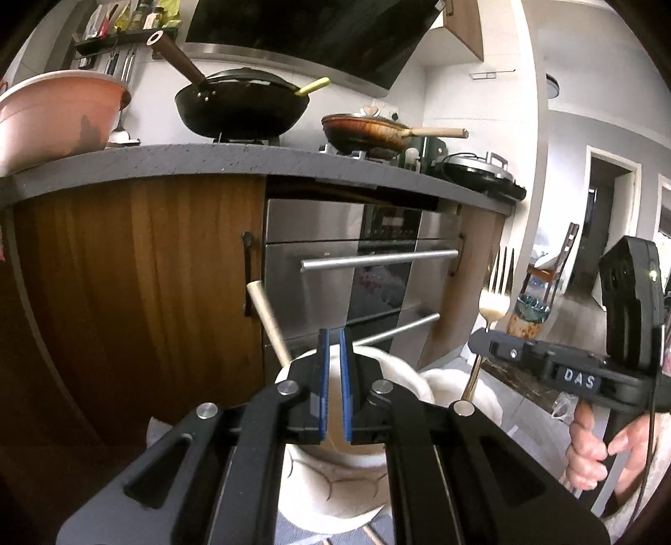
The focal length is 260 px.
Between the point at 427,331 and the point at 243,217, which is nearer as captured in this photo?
the point at 243,217

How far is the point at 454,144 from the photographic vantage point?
1086 mm

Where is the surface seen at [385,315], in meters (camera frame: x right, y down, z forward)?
(0.141, 0.110, 0.676)

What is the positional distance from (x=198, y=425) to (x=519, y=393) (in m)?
1.409

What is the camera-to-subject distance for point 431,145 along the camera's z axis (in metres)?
1.040

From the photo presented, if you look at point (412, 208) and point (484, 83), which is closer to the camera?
point (412, 208)

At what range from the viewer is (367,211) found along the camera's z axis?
0.517 metres

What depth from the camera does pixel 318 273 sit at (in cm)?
50.6

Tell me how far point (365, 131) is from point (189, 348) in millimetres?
725

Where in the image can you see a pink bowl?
(55, 117)

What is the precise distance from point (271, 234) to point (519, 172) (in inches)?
41.74

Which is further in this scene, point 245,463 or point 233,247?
point 233,247

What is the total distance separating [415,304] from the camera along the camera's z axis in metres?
0.737

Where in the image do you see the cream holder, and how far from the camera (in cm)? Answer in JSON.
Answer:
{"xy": [331, 481], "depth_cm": 9.4}

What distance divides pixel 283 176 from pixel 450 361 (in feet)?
3.794

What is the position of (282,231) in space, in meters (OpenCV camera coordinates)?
(-0.085, -0.074, 0.431)

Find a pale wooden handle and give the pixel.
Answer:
(268, 318)

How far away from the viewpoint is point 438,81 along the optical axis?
105.1 centimetres

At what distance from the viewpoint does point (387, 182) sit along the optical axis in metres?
0.481

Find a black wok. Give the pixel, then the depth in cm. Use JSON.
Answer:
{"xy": [241, 109], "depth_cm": 45.2}

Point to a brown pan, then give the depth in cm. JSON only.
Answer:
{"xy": [365, 132], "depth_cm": 68.8}

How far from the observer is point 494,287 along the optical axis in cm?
20.3
